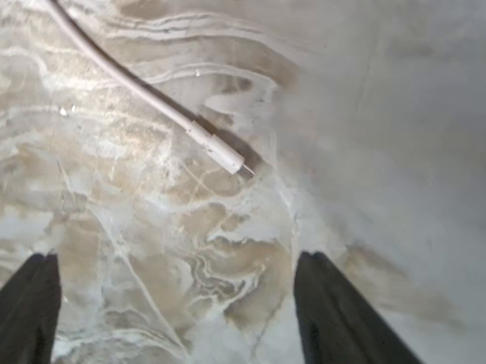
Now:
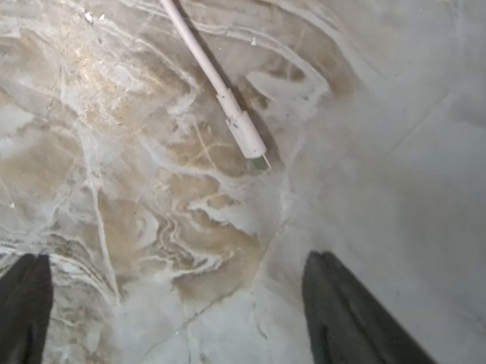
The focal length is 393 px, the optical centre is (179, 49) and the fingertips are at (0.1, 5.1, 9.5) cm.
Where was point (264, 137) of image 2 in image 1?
[240, 149]
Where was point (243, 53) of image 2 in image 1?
[194, 86]
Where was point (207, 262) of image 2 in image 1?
[246, 284]
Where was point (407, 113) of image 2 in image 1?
[351, 74]
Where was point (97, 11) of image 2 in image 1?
[67, 105]
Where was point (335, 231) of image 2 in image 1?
[343, 207]
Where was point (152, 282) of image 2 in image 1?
[207, 322]
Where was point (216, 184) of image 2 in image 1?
[222, 208]
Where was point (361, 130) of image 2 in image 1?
[320, 106]
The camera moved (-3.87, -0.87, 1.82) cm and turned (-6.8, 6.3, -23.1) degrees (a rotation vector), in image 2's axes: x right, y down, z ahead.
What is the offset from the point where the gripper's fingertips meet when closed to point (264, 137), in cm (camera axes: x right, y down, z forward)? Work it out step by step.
In image 1: (240, 149)
Lens distortion: small
Corrected for the turn = (240, 149) rotated by (6.8, -6.3, 23.1) degrees = (163, 108)
Parallax in x = 163 - 264 = -101 px
Pixels from centre = 163 - 179 = -16 px
Depth = (focal length × move right - pixels from centre × move ahead) / parallax = (393 × (-3.87) - (-16) × 1.82) / (-101) = (-1520.91 - (-29.12)) / (-101) = -1491.79 / (-101) = 14.8 cm
Right of the camera ≈ 3.2 cm
Down from the camera ≈ 3.1 cm
From the fingertips = (right, down, depth) - fingertips = (3.2, 3.1, 14.8) - (0.1, 5.1, 9.5) = (3.1, -2.0, 5.3) cm
Between the fingers? no
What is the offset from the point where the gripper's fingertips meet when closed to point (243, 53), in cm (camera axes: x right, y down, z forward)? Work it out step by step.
In image 1: (194, 86)
Lens distortion: small
Corrected for the turn = (194, 86) rotated by (6.8, -6.3, 23.1) degrees = (145, 35)
Parallax in x = 145 - 243 = -98 px
Pixels from centre = 145 - 179 = -34 px
Depth = (focal length × move right - pixels from centre × move ahead) / parallax = (393 × (-3.87) - (-34) × 1.82) / (-98) = (-1520.91 - (-61.88)) / (-98) = -1459.03 / (-98) = 14.9 cm
Right of the camera = (x - centre x) × depth / focal length = (243 - 179) × 14.9 / 393 = 2.4 cm
Down from the camera = (y - centre y) × depth / focal length = (53 - 49) × 14.9 / 393 = 0.2 cm
From the fingertips = (right, down, depth) - fingertips = (2.4, 0.2, 14.9) - (0.1, 5.1, 9.5) = (2.3, -4.9, 5.4) cm
Between the fingers? no
